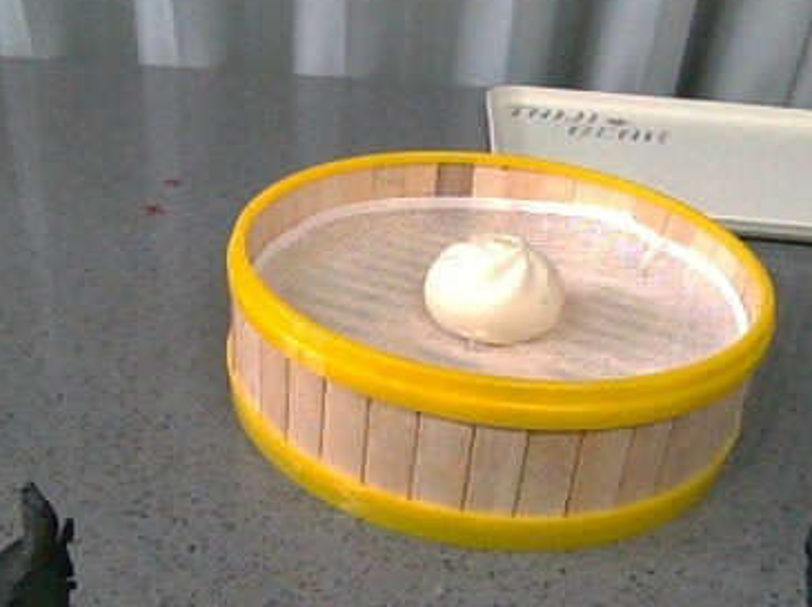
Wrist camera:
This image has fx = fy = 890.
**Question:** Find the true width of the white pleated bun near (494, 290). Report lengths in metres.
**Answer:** About 0.057m.

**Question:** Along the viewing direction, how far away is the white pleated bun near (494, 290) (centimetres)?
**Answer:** About 35.1cm.

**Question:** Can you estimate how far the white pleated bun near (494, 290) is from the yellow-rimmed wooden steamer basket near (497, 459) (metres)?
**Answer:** About 0.093m.

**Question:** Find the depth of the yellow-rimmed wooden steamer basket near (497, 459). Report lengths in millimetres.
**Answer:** About 280mm.

